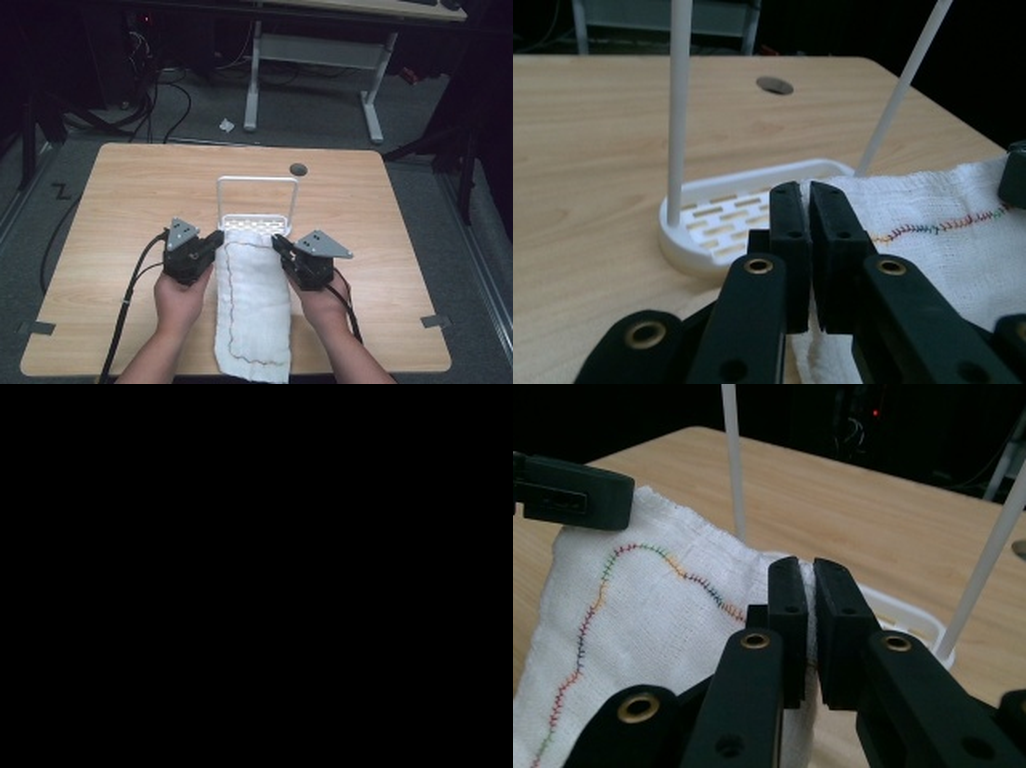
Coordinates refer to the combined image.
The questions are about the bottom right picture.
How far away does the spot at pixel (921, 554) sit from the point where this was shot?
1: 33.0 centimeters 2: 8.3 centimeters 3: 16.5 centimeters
1
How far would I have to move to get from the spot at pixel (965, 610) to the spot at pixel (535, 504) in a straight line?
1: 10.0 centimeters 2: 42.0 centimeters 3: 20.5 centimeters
3
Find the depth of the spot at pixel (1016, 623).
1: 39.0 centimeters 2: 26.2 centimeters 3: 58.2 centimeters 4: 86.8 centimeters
2
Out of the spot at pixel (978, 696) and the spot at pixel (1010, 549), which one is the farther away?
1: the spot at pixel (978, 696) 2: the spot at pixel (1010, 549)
2
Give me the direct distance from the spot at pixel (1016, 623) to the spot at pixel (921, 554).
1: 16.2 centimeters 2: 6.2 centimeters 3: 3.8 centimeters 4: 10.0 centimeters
4
